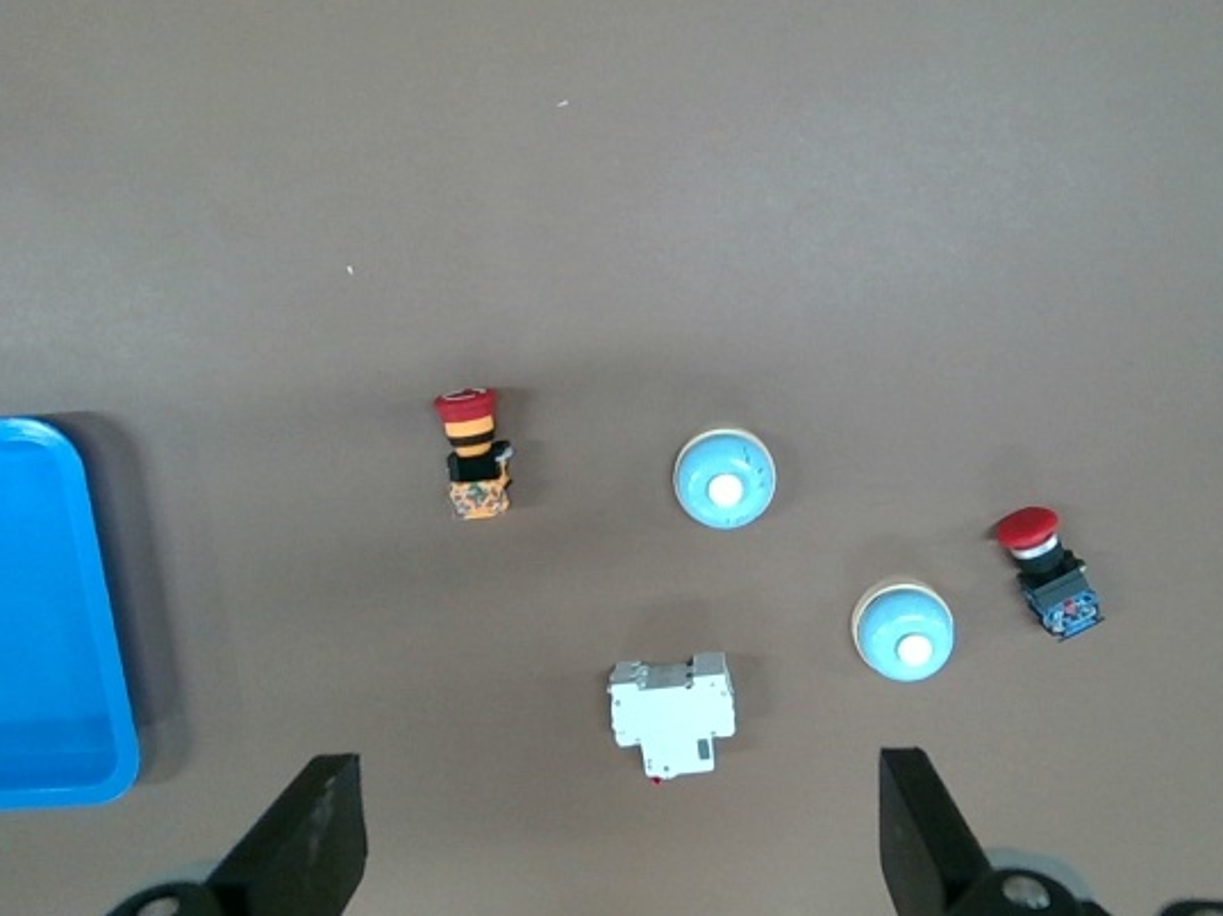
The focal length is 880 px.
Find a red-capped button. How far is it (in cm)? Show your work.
Pixel: (1024, 528)
Edges: (1001, 541), (1056, 514)
Apparent size = √((1056 − 1001)² + (541 − 514)²) = 61 px
Physical size ≈ 3.7 cm
Distance from the camera = focal length × physical size ÷ apparent size = 880 × 3.7 ÷ 61 = 53.4 cm
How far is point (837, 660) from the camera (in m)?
0.586
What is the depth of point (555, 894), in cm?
62.4
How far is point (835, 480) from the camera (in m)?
0.563
